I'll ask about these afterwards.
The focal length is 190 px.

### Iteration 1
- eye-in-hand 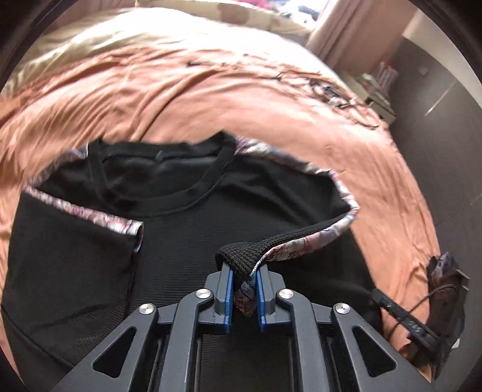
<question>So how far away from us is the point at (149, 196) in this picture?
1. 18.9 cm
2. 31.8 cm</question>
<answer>1</answer>
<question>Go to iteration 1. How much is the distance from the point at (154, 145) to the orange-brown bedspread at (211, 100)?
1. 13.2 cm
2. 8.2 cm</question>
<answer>1</answer>

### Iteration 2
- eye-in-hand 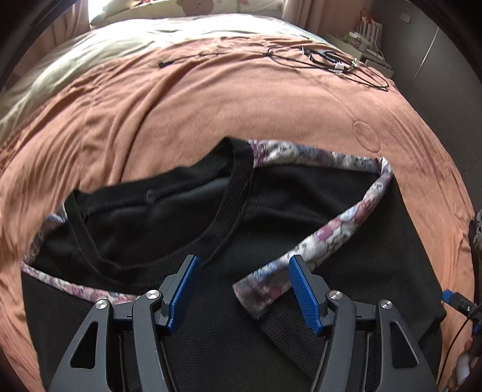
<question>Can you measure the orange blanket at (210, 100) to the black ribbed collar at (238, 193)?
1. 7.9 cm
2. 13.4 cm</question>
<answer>2</answer>
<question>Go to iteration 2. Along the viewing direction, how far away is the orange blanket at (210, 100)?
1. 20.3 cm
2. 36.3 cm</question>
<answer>1</answer>
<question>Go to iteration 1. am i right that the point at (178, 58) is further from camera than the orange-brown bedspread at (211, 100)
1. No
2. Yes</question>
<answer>2</answer>
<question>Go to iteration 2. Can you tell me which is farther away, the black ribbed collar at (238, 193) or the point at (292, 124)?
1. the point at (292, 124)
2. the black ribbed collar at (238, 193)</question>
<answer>1</answer>
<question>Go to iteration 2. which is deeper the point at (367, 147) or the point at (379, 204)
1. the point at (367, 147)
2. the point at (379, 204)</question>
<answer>1</answer>
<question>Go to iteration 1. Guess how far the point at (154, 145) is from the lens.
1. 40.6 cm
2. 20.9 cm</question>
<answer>2</answer>
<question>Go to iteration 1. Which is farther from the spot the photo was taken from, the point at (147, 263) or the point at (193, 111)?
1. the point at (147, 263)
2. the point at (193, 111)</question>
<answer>2</answer>
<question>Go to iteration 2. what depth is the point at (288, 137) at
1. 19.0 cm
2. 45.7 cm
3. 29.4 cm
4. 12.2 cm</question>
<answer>1</answer>
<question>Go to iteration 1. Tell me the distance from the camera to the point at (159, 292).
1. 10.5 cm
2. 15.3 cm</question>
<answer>2</answer>
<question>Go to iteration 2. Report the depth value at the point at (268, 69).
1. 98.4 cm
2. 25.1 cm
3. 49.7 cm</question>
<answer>2</answer>
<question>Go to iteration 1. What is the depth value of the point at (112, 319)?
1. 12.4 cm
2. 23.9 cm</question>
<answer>1</answer>
